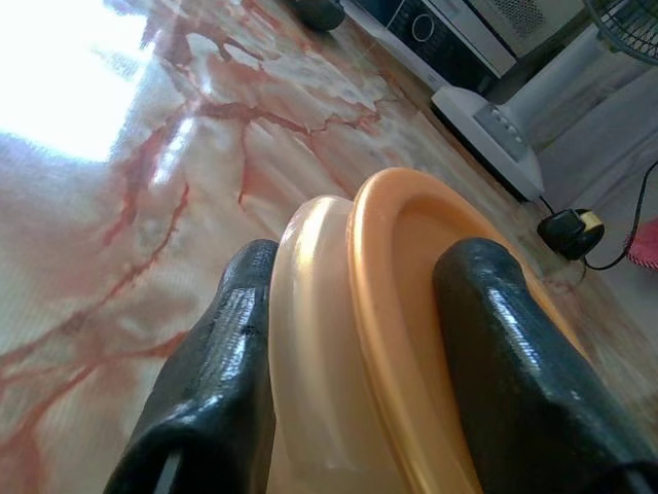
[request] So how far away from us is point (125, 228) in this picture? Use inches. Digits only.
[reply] 5.6
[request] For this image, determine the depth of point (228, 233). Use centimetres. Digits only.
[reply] 17.3
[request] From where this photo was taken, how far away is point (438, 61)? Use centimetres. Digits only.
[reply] 83.9
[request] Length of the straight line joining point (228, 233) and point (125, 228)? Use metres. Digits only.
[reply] 0.041
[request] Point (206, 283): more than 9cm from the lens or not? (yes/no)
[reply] Yes
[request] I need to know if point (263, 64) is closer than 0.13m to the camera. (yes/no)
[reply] No
